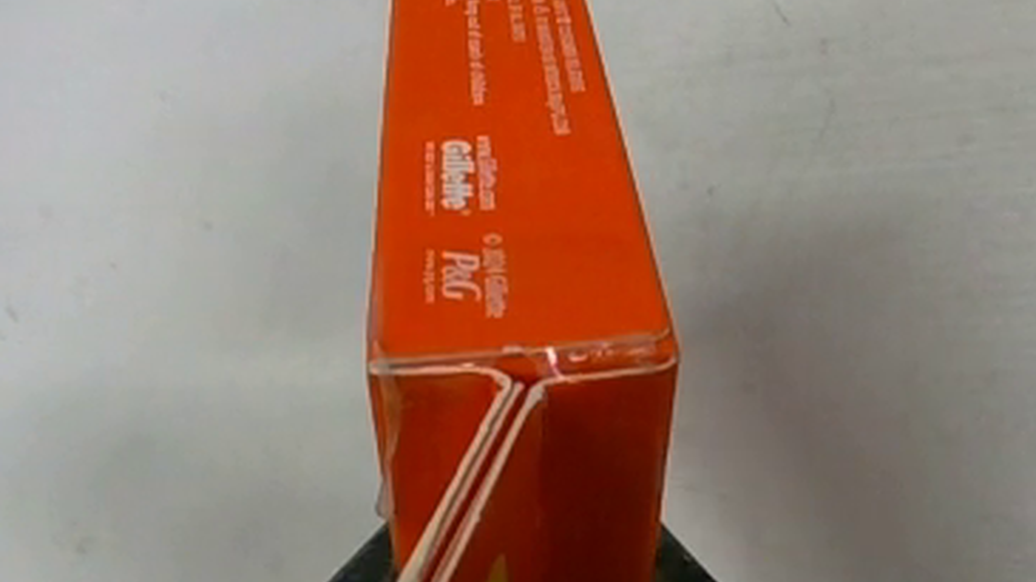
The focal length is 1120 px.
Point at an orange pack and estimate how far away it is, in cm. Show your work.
Location: (520, 356)
Opposite edges: (376, 424), (668, 424)
Apparent size = 668 − 376 = 292 px
Physical size ≈ 2.3 cm
Distance from the camera = focal length × physical size ÷ apparent size = 1120 × 2.3 ÷ 292 = 8.8 cm
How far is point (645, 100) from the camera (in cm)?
35.1
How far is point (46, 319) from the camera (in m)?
0.473
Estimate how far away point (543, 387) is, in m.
0.084
